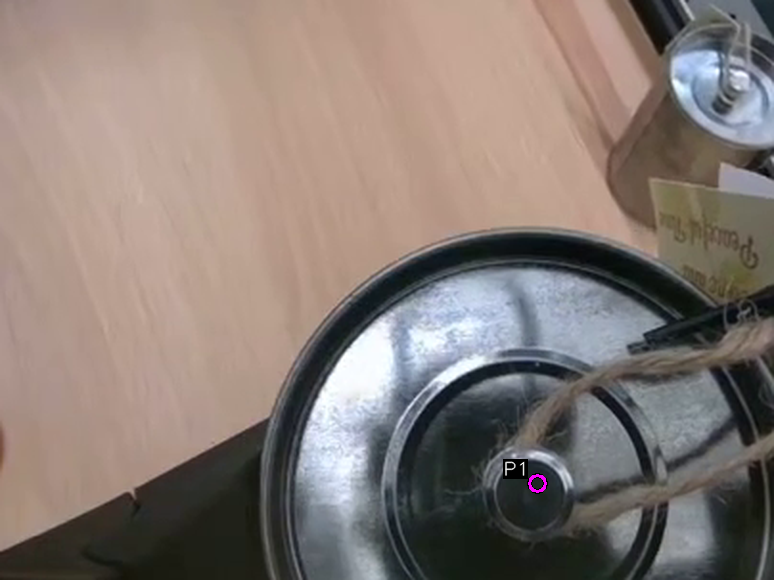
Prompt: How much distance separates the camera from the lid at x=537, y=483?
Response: Looking through the camera, the lid at x=537, y=483 is about 84 millimeters away.

